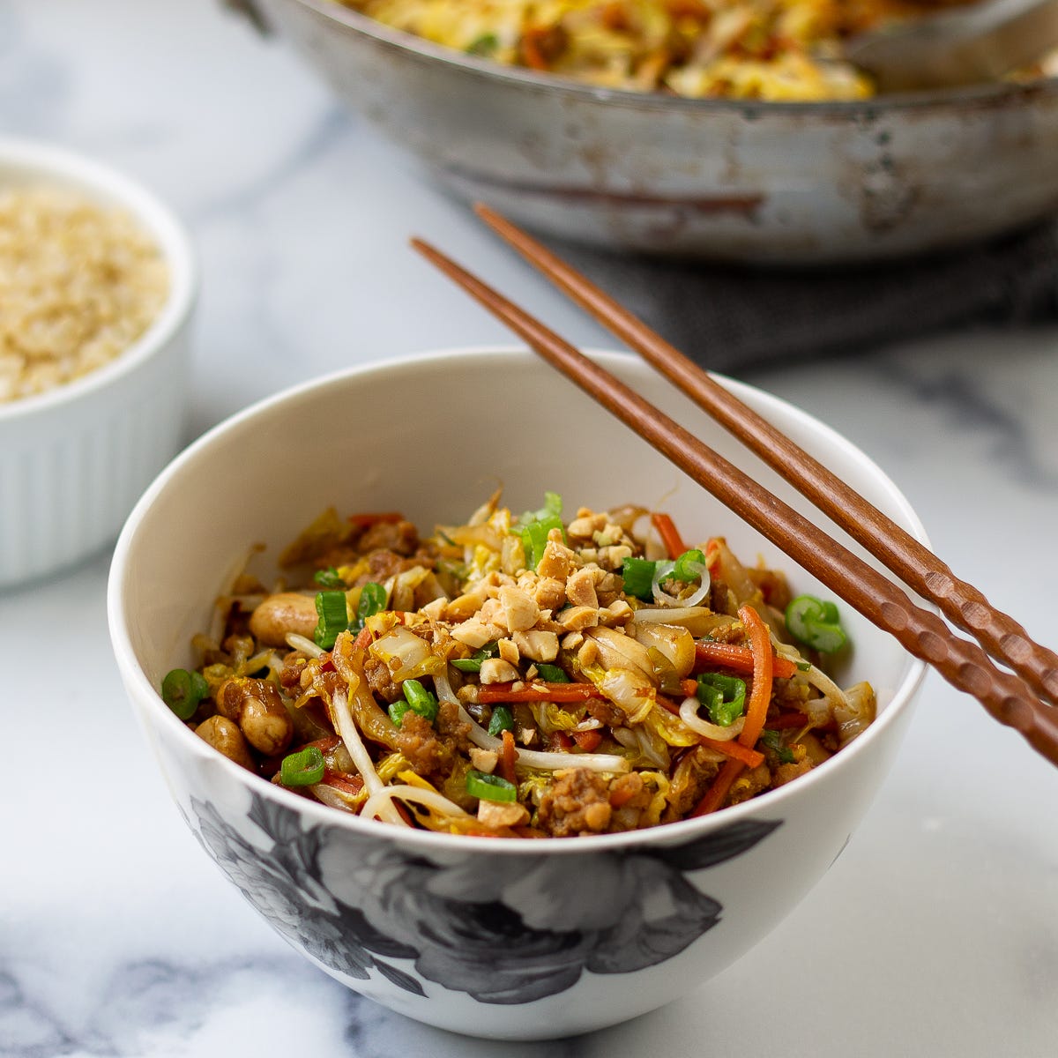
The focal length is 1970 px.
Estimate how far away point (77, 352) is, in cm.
45.3
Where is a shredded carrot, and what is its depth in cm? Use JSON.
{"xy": [752, 711], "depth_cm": 33.0}
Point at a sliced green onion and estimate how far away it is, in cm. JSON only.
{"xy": [540, 528], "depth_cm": 35.9}
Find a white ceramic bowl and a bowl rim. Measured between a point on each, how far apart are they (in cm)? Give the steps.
White ceramic bowl: pixel (483, 889), depth ≈ 28.7 cm
Bowl rim: pixel (437, 838), depth ≈ 28.3 cm
Offset in the image plane ≈ 1.0 cm
Depth offset = 28.7 - 28.3 = 0.4 cm
Distance = √(offset in the image plane² + depth offset²) = √(1.0² + 0.4²) = 1.1 cm
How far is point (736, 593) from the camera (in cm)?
36.8
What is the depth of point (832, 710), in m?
0.348
